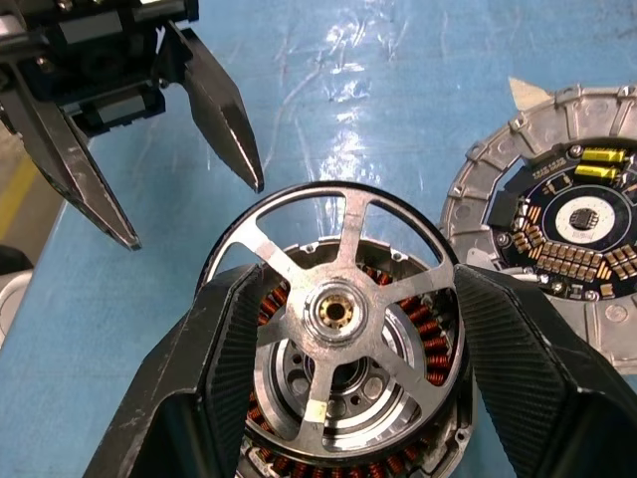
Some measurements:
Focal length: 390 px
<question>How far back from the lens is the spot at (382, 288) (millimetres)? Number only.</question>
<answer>126</answer>
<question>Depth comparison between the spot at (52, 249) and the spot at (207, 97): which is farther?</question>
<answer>spot at (52, 249)</answer>
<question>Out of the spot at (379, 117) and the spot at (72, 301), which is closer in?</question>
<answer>spot at (72, 301)</answer>
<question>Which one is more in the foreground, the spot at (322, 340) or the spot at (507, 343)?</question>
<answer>spot at (507, 343)</answer>
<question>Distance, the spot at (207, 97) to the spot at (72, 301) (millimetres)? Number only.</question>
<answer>137</answer>
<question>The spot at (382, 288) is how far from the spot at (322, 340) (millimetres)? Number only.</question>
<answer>25</answer>
